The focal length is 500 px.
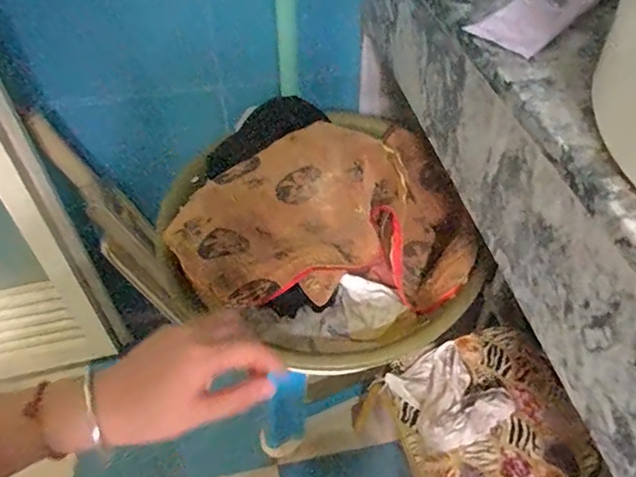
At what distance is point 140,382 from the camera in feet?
1.143

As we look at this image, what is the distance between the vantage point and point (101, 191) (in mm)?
822

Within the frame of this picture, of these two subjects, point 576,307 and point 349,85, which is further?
point 349,85

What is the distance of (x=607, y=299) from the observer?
27.1 cm

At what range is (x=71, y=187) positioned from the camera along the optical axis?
0.833 m

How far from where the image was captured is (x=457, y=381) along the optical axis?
0.640 m

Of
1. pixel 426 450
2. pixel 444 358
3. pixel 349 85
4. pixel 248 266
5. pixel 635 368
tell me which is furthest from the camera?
pixel 349 85

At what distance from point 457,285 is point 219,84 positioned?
1.472ft

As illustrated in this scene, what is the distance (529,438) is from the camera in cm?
60.5

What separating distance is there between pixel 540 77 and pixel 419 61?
171 millimetres

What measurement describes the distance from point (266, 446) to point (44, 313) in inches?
16.58

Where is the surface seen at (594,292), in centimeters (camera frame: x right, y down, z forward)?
(15.7, 3.0, 28.1)

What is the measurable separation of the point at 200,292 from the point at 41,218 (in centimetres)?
53.4

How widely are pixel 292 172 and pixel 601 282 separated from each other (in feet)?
1.199

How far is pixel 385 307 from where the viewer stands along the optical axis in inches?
23.55

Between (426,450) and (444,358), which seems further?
(444,358)

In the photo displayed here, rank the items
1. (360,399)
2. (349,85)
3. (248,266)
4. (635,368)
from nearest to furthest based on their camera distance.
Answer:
(635,368), (248,266), (349,85), (360,399)

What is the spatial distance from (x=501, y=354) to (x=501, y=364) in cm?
1.5

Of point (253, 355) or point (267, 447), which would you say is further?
point (267, 447)

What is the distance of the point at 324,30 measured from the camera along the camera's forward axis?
0.681 metres

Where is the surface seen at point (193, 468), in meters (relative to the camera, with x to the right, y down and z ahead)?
(-0.206, 0.380, 0.845)

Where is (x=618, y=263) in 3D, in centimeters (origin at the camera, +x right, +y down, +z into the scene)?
(15.8, 1.3, 25.8)

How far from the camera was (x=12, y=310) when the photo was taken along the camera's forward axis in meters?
0.800
